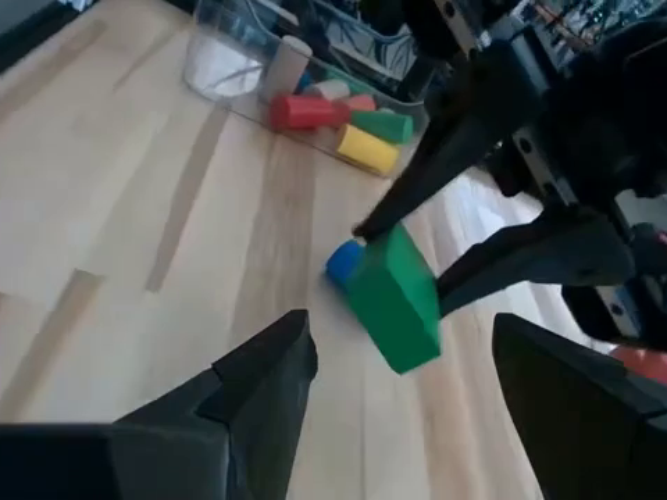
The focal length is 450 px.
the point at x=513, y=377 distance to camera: 4 inches
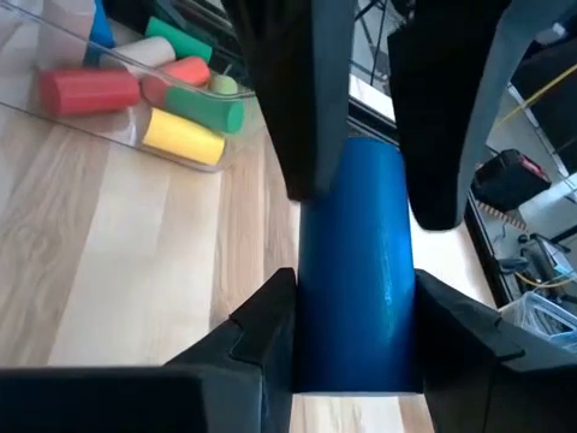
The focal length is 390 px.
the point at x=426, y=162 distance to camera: 4 inches
